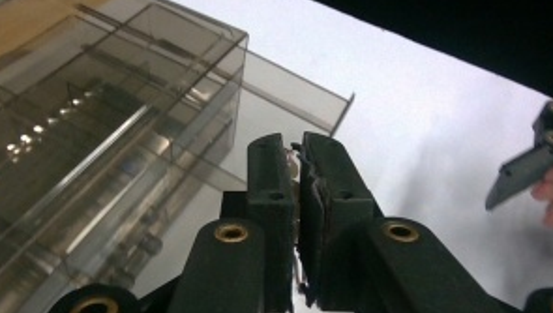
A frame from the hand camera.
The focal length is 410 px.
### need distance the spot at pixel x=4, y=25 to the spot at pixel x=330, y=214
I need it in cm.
approximately 24.7 centimeters

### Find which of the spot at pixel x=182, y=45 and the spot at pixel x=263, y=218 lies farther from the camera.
the spot at pixel x=182, y=45

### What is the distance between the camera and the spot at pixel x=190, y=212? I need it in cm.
approximately 27.3 centimeters

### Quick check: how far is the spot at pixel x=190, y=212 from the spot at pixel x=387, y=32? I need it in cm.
approximately 30.3 centimeters

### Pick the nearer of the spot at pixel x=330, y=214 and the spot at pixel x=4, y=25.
the spot at pixel x=330, y=214

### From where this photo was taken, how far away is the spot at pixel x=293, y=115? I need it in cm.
approximately 24.6 centimeters

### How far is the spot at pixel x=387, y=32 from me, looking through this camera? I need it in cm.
approximately 44.8 centimeters

